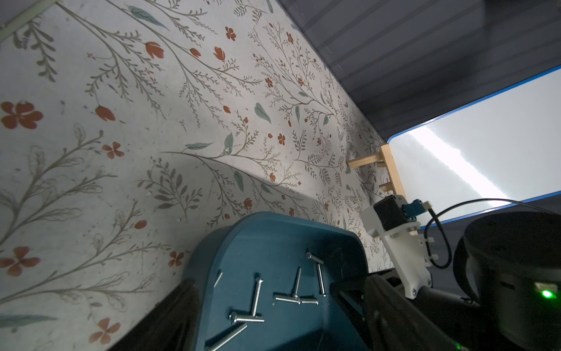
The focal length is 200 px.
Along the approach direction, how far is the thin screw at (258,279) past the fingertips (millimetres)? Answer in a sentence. The remaining forward travel before the fingers are even with the thin screw at (258,279) is 77 mm.
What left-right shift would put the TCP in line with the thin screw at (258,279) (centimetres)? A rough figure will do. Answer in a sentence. To line the gripper up with the thin screw at (258,279), it needs to move 2 cm left.
